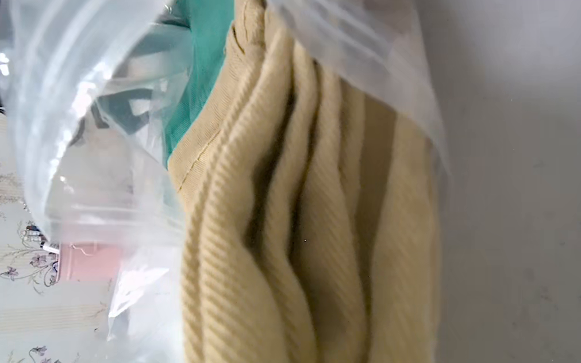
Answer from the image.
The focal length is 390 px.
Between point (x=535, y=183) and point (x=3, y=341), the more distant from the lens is point (x=3, y=341).
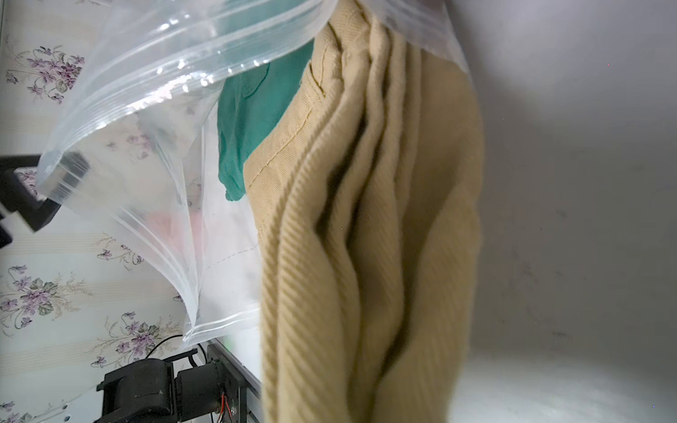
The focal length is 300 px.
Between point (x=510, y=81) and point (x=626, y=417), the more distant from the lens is point (x=510, y=81).
